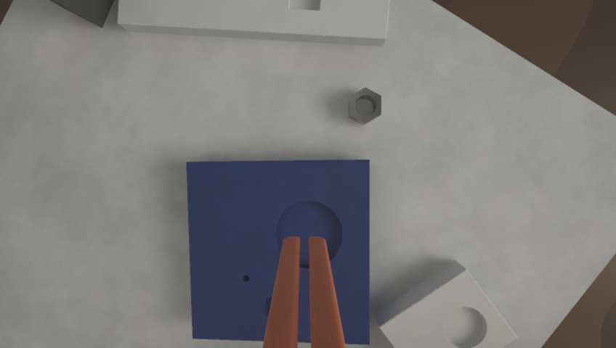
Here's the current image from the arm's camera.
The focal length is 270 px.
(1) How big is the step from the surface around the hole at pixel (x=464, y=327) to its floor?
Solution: ~0.4cm.
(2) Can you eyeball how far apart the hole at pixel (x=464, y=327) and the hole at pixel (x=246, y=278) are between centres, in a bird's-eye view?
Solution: ~13.6cm.
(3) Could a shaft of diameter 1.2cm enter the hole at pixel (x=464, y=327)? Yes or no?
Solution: Yes.
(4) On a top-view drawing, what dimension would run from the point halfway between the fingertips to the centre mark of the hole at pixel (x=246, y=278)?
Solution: ~5.9cm.
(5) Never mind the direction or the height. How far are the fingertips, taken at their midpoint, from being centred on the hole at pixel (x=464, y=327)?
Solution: ~11.6cm.
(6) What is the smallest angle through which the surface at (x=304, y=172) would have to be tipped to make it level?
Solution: ~0°.
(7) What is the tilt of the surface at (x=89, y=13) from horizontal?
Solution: ~90°.
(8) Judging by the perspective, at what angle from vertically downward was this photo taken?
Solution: ~5°.
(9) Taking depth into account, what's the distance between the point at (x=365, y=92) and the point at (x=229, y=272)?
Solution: ~13.9cm.
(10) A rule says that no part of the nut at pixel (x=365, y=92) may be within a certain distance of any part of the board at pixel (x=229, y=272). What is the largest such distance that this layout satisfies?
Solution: ~2.2cm.
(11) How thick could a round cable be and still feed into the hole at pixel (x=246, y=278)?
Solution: ~0.4cm.
